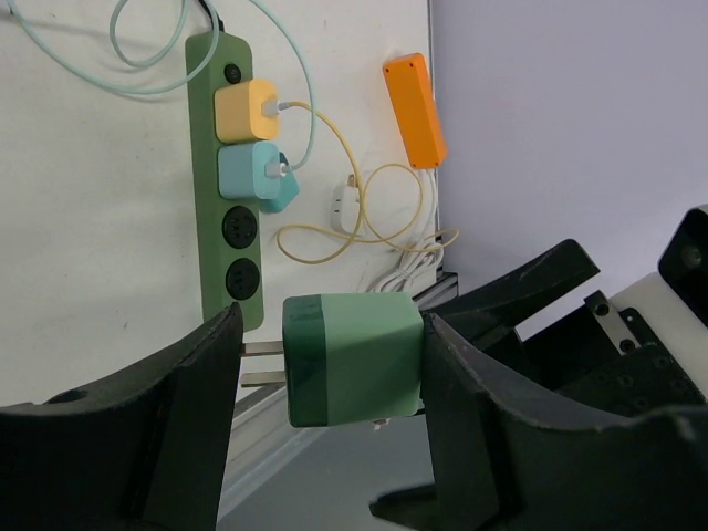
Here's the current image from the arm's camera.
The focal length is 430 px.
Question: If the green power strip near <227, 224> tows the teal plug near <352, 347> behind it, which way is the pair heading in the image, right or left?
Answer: Left

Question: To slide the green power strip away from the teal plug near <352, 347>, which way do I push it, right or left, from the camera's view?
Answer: Left

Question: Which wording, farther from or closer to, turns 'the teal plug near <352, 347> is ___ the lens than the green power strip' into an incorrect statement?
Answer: Farther from

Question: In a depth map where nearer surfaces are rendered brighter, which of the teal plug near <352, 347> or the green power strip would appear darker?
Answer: The green power strip

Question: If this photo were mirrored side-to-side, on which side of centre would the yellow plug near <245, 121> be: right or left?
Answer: Right

